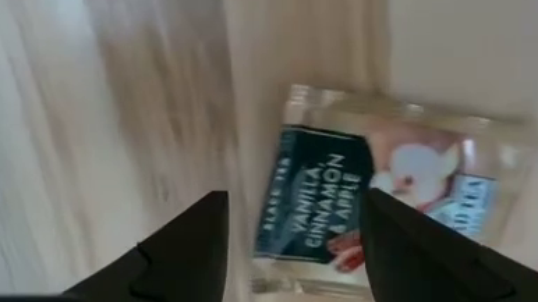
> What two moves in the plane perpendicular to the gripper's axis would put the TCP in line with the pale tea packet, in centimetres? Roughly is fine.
The offset is 5 centimeters right and 0 centimeters up.
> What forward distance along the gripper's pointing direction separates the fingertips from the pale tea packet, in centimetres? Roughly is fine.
3 centimeters or so.
